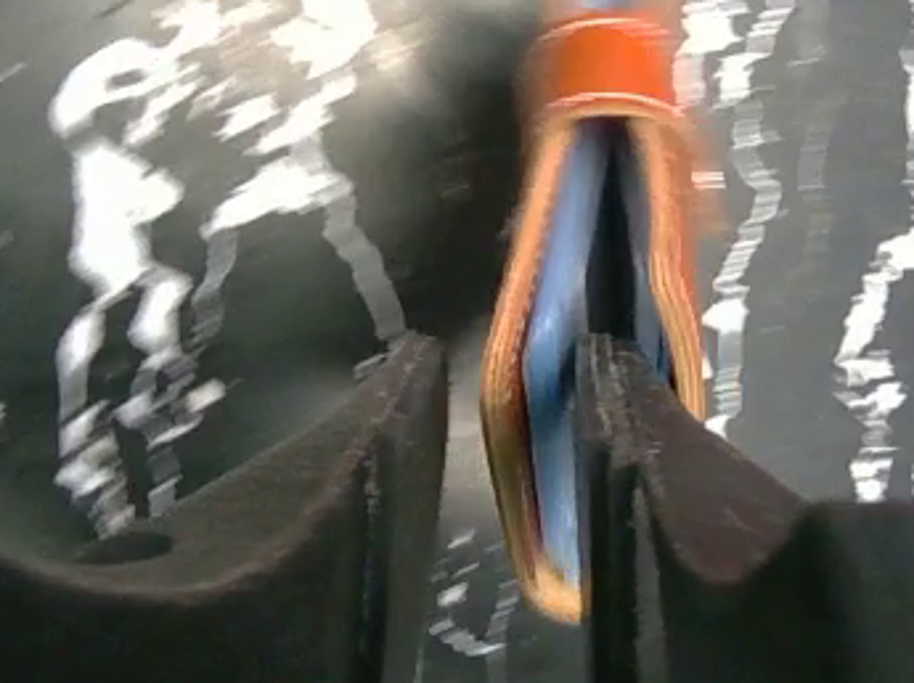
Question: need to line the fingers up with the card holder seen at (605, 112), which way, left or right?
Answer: Right.

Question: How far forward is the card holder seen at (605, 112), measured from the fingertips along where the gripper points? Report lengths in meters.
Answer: 0.026 meters.

